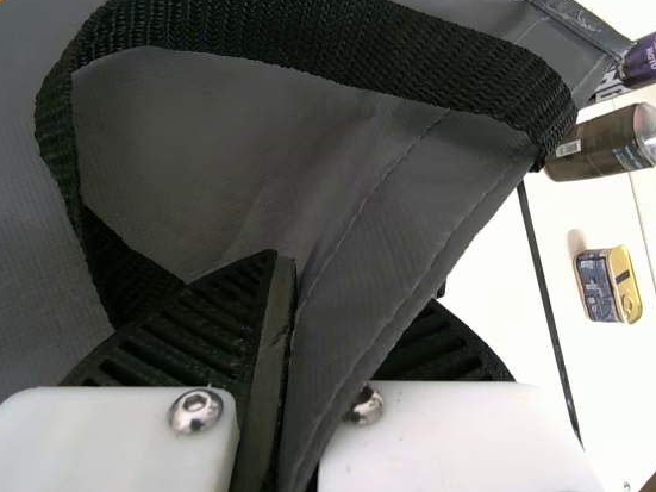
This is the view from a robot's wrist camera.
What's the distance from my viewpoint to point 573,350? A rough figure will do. 576mm
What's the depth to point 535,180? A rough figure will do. 577mm
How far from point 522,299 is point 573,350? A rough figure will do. 116mm
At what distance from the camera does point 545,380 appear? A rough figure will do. 540mm
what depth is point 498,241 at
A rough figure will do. 523mm
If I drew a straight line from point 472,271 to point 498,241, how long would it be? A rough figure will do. 59mm
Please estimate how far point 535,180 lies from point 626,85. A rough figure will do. 157mm
